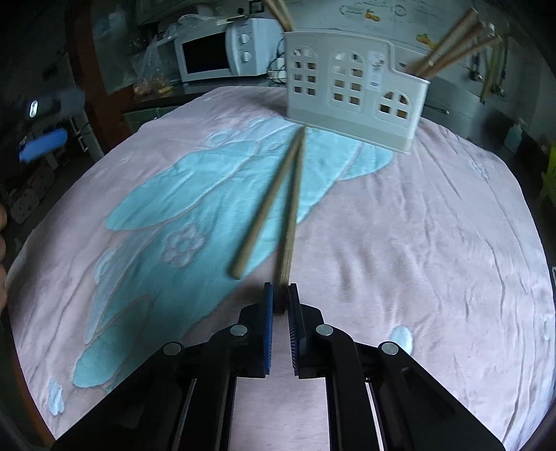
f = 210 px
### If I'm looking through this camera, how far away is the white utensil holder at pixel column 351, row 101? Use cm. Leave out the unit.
22

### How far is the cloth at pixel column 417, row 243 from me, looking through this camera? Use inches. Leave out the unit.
6

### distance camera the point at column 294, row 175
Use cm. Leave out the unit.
20

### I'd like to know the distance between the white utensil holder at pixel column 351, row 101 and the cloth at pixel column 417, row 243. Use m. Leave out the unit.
0.19

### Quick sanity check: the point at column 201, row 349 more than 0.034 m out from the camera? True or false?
True.

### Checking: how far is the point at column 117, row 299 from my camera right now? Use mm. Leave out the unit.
130

